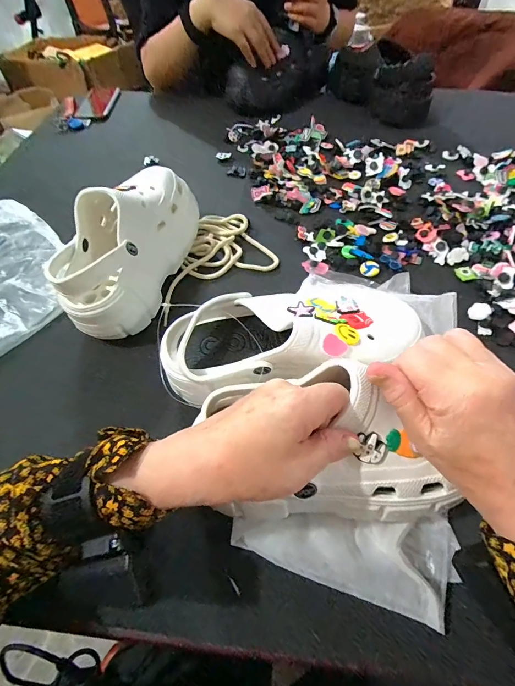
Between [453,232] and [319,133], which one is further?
[319,133]

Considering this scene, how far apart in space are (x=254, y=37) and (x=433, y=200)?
19.02 inches

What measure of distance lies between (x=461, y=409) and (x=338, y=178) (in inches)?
19.58

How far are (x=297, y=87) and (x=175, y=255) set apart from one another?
22.07 inches

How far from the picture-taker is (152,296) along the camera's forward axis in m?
0.404

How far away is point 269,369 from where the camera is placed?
0.291 m

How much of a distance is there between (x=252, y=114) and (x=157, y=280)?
1.687 ft

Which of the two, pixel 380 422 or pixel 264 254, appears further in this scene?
pixel 264 254

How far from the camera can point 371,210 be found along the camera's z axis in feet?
1.675

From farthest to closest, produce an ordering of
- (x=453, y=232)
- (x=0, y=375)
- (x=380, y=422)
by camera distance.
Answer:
(x=453, y=232) > (x=0, y=375) > (x=380, y=422)

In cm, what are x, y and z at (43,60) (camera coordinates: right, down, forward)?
(-110.5, -146.1, 173.3)

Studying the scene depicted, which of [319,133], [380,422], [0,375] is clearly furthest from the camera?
[319,133]

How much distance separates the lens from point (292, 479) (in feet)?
0.646

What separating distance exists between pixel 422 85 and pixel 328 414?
0.737 meters

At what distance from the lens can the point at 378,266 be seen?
44.6 cm

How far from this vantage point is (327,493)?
0.239 metres

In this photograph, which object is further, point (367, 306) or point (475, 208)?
point (475, 208)

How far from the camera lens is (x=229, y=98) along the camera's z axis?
0.688 metres

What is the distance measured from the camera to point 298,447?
0.647ft

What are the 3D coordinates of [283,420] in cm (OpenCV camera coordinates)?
(1.5, 4.4, 19.2)

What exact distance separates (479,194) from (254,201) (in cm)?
35.1

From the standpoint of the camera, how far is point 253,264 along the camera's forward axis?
0.471 m

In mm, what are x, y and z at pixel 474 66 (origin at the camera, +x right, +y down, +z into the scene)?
(706, -901, 1092)
